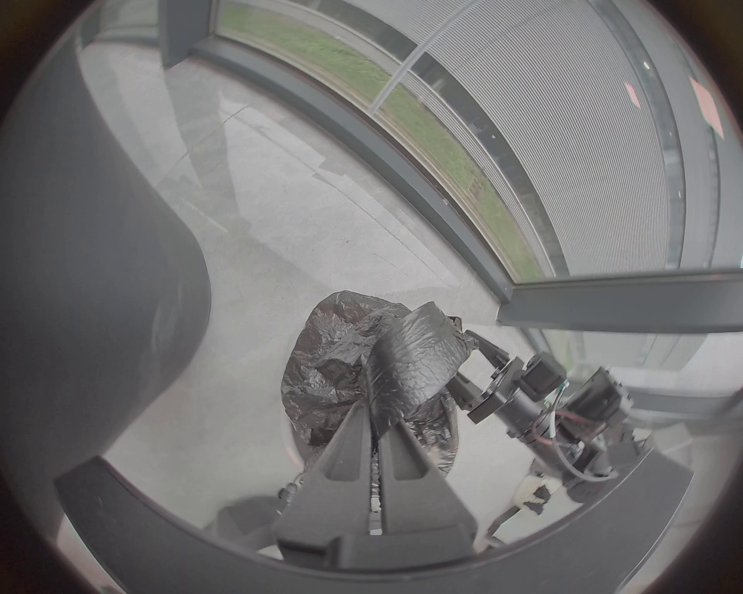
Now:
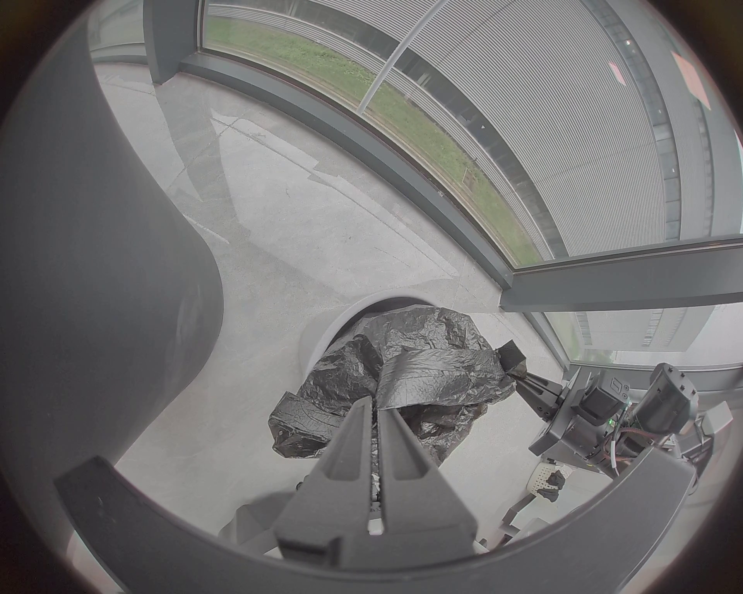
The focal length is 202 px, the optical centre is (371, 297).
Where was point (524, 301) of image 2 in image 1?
[523, 316]
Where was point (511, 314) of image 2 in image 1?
[508, 328]
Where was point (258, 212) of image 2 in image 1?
[254, 208]
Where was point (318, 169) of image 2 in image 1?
[322, 167]
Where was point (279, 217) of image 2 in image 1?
[275, 215]
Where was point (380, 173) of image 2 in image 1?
[384, 176]
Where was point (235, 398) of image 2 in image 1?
[218, 400]
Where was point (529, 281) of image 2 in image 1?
[528, 296]
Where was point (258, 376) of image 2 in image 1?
[243, 379]
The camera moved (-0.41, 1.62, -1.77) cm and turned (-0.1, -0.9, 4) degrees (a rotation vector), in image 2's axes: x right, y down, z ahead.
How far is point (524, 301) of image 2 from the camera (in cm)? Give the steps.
Same point in image 1: (523, 316)
Lens distortion: too large to triangulate
Depth by eye ≈ 64.0 cm
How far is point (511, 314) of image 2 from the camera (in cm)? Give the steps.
Same point in image 1: (508, 328)
Lens distortion: too large to triangulate
Depth by eye ≈ 77.6 cm
